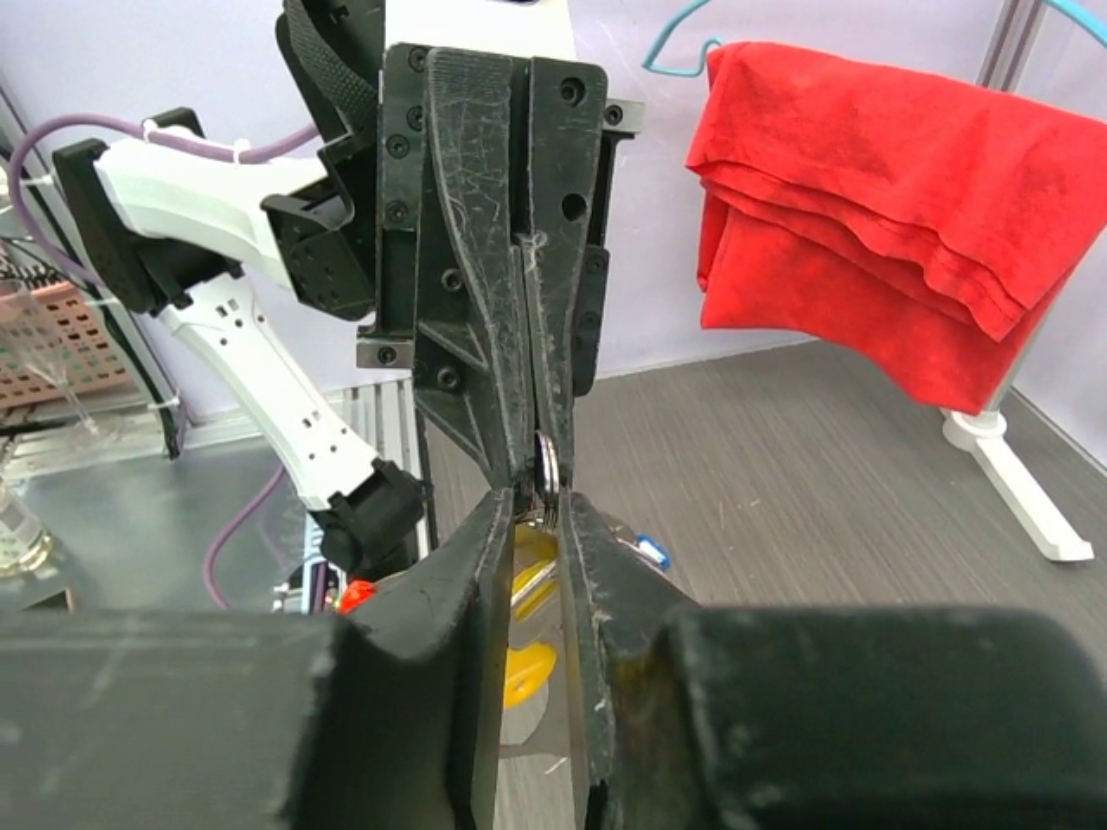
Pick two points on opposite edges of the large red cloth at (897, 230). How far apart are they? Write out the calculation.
Physical size ≈ 29.7 cm
Edges: (703, 182), (1069, 274)
Size in the image = √((1069 − 703)² + (274 − 182)²) = 377 px
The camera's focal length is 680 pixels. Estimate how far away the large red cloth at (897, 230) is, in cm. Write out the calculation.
Depth = focal length × physical size ÷ size in the image = 680 × 29.7 ÷ 377 = 53.6 cm
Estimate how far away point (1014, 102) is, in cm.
47.0
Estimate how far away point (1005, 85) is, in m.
0.750
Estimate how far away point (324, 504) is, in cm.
55.0
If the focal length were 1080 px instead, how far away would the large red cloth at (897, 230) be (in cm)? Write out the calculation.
Depth = focal length × physical size ÷ size in the image = 1080 × 29.7 ÷ 377 = 85.1 cm
